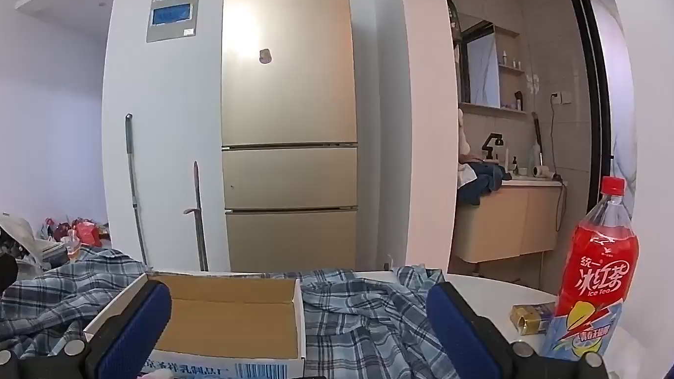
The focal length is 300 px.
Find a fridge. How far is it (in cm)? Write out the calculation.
Location: (288, 78)
Endpoints: (221, 118), (355, 113)
Apparent size = sqrt((355 - 221)**2 + (118 - 113)**2) = 134 px
True size ~ 50.8 cm
Depth = focal length * true size / apparent size = 300 * 50.8 / 134 = 113.7 cm
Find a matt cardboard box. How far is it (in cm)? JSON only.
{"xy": [241, 327], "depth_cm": 35.6}
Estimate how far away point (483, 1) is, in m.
1.455
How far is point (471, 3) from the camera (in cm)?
146.1
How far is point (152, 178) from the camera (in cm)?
163.5
